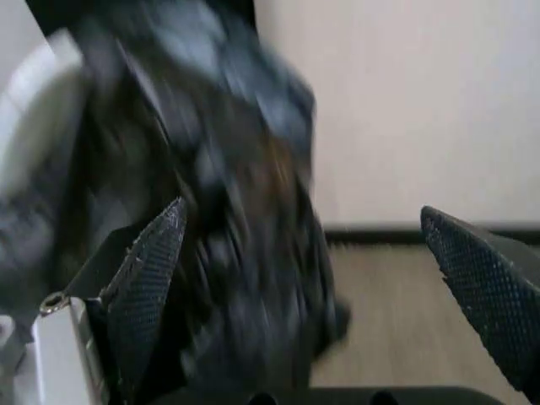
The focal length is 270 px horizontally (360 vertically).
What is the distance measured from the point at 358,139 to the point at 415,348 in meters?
0.35

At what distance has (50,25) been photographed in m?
0.35

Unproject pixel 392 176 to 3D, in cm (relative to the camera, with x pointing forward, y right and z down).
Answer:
(48.5, 22.0, -3.7)

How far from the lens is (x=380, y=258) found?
1.954 feet

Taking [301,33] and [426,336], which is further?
[426,336]

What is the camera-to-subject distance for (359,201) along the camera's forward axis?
52.3 cm

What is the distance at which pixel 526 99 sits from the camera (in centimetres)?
39.0

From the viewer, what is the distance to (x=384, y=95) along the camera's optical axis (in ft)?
1.37

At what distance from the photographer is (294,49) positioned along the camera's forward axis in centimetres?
40.3

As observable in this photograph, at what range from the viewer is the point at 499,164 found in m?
0.45

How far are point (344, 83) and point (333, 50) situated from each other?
1.64 inches

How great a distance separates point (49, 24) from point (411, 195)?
0.58 metres

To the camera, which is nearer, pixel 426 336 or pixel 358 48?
pixel 358 48

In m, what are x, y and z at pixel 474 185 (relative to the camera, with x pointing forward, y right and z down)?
(0.470, 0.356, -0.025)

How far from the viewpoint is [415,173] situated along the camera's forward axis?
47.6 centimetres

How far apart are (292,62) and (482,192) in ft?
1.22

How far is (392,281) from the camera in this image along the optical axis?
60.5 cm

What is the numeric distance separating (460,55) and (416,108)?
72 mm

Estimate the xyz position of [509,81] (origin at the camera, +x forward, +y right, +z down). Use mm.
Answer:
(381, 337, -129)

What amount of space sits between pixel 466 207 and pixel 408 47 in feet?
0.86
